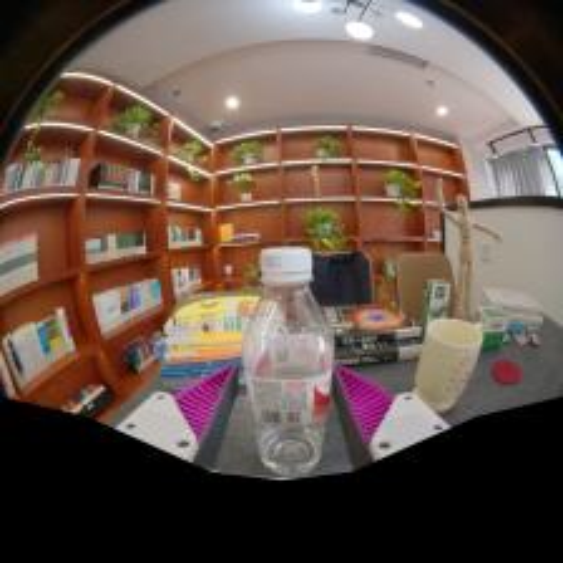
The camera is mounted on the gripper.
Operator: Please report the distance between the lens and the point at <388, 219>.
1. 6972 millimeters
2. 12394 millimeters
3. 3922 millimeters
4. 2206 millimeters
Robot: 4.
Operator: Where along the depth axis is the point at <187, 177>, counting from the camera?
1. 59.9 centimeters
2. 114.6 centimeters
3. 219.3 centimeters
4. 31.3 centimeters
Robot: 3.
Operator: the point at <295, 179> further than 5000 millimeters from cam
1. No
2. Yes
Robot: 1.
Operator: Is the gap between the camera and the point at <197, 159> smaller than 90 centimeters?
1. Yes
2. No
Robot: 2.
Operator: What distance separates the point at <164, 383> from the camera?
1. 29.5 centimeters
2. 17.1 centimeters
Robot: 1.
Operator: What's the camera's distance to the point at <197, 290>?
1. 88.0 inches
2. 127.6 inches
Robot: 1.
